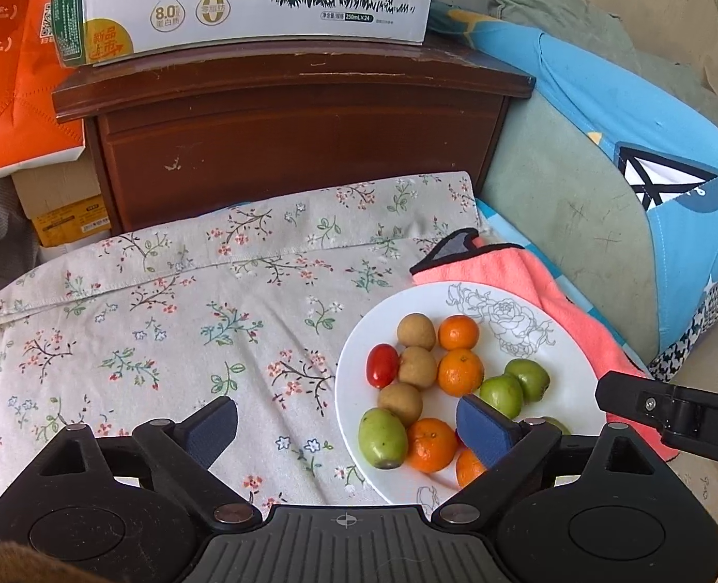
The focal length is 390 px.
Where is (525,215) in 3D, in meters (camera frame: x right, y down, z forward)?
(0.213, -0.098, 0.454)

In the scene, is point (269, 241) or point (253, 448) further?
point (269, 241)

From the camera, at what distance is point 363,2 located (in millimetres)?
308

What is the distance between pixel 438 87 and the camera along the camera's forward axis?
34.6 centimetres

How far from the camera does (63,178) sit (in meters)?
0.350

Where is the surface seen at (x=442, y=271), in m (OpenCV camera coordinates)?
(0.073, -0.018, 0.331)

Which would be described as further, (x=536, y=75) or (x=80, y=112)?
(x=536, y=75)

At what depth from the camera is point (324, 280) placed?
335 mm

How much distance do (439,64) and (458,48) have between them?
142mm

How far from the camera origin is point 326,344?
11.14 inches

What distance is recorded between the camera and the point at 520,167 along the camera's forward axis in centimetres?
44.3

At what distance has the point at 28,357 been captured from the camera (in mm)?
228

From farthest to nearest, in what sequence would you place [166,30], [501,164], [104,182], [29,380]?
[501,164]
[104,182]
[166,30]
[29,380]

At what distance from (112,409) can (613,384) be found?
294 mm

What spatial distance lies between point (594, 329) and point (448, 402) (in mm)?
160

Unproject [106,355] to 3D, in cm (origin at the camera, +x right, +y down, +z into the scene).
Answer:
(-19.4, 4.7, 24.8)

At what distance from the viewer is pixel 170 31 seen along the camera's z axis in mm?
254

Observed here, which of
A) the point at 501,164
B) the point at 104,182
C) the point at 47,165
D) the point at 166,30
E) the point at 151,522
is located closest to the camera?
the point at 151,522

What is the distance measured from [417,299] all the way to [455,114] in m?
0.232

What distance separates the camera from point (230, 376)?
25.3 centimetres

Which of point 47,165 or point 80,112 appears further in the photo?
point 47,165

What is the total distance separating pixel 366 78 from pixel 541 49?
0.240m

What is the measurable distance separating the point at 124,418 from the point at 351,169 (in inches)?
12.45
